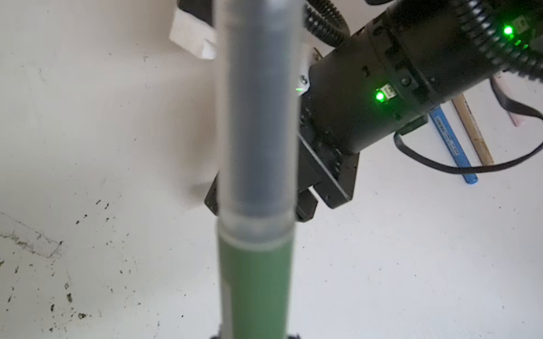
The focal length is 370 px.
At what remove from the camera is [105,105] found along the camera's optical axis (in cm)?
28.6

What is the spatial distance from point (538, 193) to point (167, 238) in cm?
40.0

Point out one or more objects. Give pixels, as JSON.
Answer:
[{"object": "green pen", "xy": [255, 271]}]

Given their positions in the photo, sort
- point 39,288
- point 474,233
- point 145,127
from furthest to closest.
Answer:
1. point 474,233
2. point 145,127
3. point 39,288

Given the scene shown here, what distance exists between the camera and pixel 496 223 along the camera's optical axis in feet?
1.265

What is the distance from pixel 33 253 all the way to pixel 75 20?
180mm

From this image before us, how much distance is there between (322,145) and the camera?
200mm

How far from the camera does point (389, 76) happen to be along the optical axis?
0.599ft

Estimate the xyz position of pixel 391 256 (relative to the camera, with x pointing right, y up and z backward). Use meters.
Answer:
(0.103, -0.070, -0.331)

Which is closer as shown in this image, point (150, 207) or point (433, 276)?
point (150, 207)

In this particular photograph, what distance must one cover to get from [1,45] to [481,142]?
46.1cm

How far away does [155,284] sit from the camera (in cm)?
25.8

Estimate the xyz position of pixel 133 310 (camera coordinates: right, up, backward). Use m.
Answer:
(-0.093, -0.088, -0.249)

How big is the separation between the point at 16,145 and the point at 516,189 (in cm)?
47.5

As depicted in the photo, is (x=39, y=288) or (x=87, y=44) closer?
(x=39, y=288)

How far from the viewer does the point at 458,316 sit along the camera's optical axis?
1.101 ft

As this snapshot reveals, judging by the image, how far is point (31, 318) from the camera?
0.228m

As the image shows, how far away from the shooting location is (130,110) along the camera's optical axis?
11.47 inches
